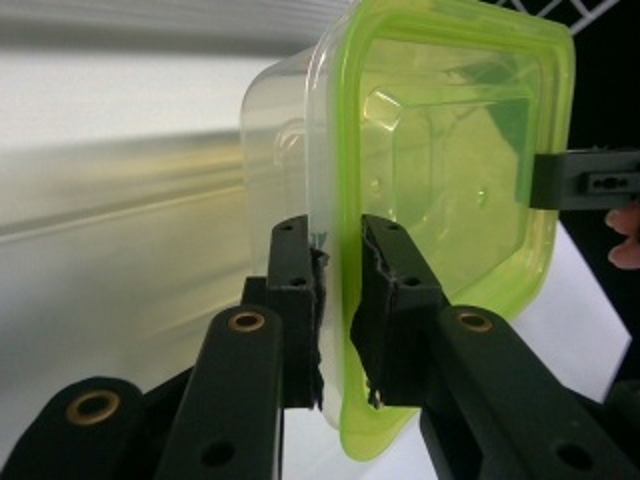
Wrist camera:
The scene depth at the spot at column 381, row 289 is 3.3 in.
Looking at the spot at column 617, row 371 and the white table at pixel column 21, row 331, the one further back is the spot at column 617, row 371.
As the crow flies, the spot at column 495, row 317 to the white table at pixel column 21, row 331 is 6.0 in.
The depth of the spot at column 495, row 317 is 2.9 in.
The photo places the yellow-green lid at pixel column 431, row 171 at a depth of 7.2 in.
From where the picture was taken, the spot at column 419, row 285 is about 3.1 in away.
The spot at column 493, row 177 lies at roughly 7.8 in from the camera.
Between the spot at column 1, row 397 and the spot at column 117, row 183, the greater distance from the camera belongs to the spot at column 117, row 183.
